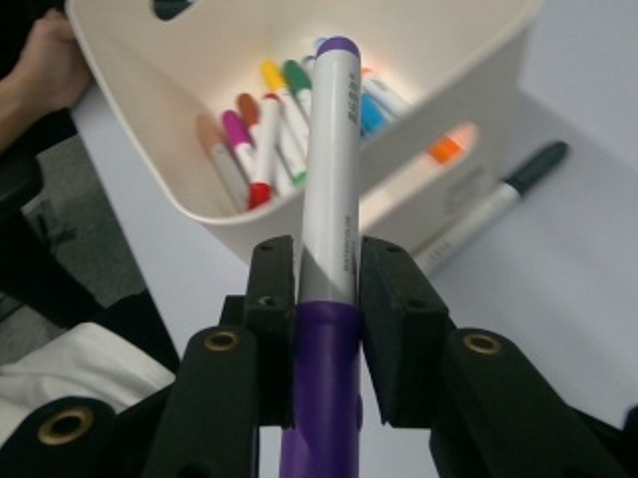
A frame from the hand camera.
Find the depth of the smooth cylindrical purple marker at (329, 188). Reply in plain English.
In camera coordinates, the smooth cylindrical purple marker at (329, 188) has a depth of 116 mm.

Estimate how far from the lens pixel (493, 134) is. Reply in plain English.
From the viewpoint of this photo, pixel (493, 134) is 220 mm away.

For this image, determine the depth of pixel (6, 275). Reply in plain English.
Judging by eye, pixel (6, 275) is 466 mm from the camera.

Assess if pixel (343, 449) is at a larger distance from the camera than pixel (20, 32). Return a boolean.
False

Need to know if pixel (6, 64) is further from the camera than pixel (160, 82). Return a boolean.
True

